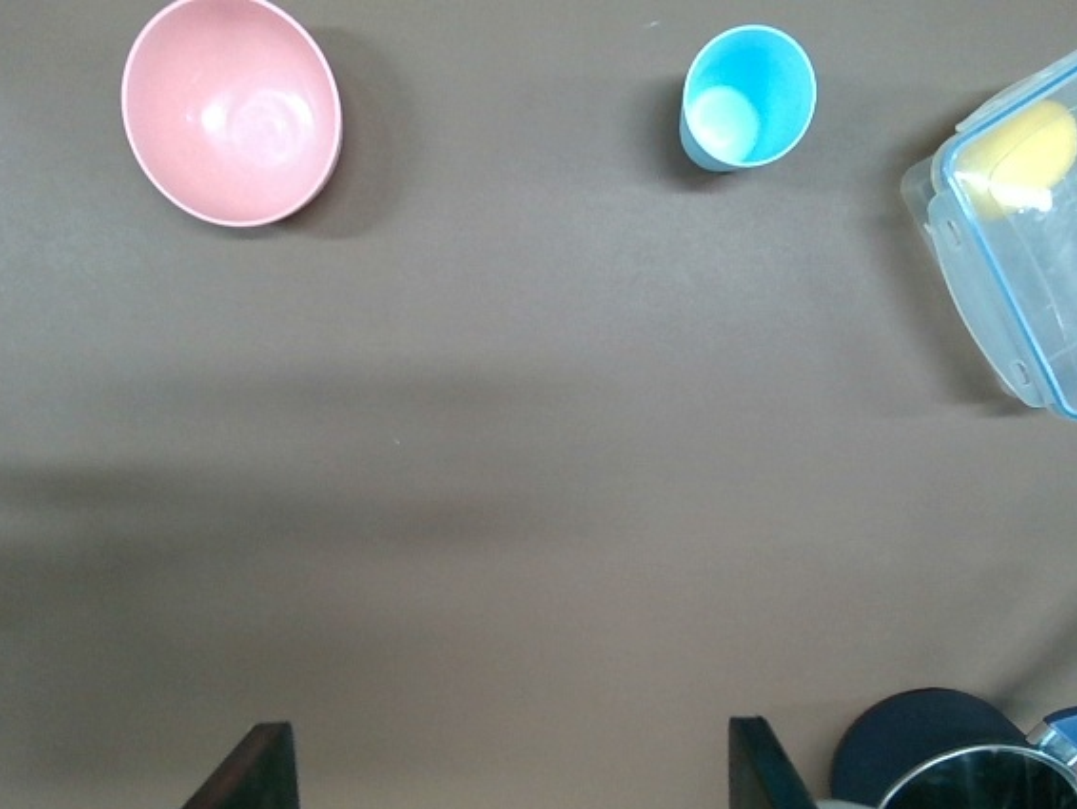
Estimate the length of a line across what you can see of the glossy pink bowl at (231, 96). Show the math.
Physical size ≈ 13.1 cm
Edge pixels: (122, 113), (339, 113)
Apparent size = 339 - 122 = 217 px
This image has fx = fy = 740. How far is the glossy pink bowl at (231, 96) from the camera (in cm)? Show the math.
Distance = focal length · physical size / apparent size = 740 · 13.1 / 217 = 44.7 cm
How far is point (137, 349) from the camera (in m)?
0.53
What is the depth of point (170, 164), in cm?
47.0
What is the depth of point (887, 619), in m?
0.57
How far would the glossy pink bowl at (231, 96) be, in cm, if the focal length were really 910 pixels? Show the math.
Distance = focal length · physical size / apparent size = 910 · 13.1 / 217 = 54.9 cm
